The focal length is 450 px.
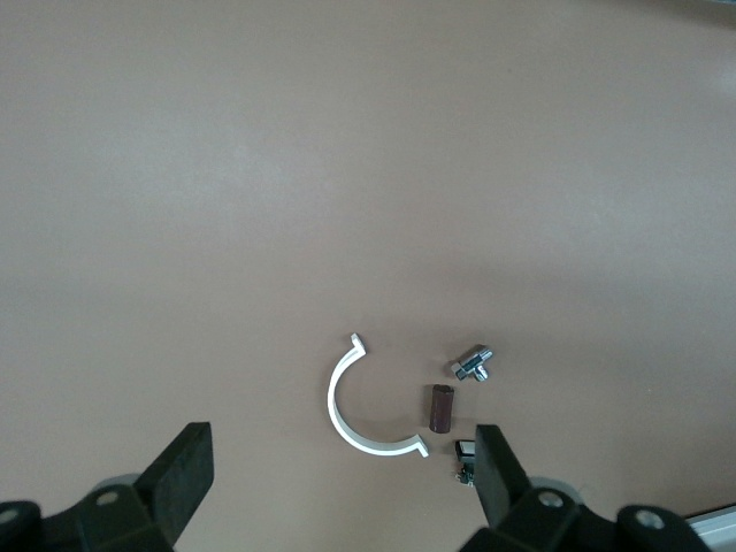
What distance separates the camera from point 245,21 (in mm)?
558

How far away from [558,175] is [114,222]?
596mm

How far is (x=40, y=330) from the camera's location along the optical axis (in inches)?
24.07

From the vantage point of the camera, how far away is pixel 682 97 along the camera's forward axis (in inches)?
22.79

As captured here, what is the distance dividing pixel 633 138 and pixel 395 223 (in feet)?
1.098

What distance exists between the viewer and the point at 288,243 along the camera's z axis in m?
0.599

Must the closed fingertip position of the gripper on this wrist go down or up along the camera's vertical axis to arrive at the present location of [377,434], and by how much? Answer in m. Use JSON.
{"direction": "down", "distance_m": 0.158}

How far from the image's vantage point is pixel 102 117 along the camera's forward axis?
1.877 feet

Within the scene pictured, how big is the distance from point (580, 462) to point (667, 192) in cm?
40.2

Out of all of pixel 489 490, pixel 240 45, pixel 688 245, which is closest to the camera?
pixel 489 490

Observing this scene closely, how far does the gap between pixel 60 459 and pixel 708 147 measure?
1.001m

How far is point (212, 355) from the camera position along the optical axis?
0.620 m

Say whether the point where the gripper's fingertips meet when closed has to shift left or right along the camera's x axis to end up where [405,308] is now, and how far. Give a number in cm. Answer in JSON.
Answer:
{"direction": "right", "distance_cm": 5.7}

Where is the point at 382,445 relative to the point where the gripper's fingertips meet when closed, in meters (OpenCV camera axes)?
(0.026, 0.172, 0.470)

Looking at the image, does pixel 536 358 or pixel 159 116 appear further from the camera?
pixel 536 358

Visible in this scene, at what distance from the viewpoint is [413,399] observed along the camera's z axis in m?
0.633

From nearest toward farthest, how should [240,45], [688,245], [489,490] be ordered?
[489,490] < [240,45] < [688,245]

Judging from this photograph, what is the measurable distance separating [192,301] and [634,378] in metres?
0.633

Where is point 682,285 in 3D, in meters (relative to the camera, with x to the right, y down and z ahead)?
(0.434, 0.007, 0.616)

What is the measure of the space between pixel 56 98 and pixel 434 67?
0.486 metres

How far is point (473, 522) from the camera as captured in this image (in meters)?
0.663

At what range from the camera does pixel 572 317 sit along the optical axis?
2.034 feet

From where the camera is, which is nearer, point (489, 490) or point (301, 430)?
point (489, 490)

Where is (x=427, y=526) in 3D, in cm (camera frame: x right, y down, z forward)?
(8.3, 36.7, 66.2)

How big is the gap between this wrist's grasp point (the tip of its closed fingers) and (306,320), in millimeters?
457

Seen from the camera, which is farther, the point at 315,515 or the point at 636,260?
the point at 315,515

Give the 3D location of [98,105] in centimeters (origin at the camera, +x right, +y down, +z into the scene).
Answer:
(-35.3, -22.7, 57.0)
